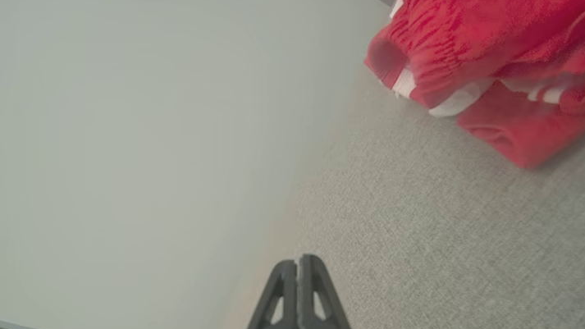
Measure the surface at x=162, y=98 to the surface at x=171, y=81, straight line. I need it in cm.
3.4
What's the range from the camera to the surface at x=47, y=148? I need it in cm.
71.5
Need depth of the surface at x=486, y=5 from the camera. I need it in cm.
14.3
